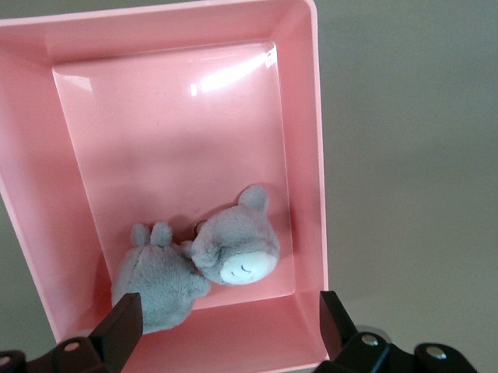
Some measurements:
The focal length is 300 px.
Operator: After a vertical flip of this frame, where would the plush toy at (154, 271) appear: left or right?
Robot: left
Operator: If this image is rotated 90 degrees counterclockwise, would the plush toy end up below or above the gripper?
Robot: below
Operator: Is the horizontal gap from the pink bin at (142, 114) to the left edge bigger than half the image width?
Robot: no
Operator: For the shortest reach from an image edge to the pink bin at (142, 114), should the arm enter from the left or right edge?
Robot: left
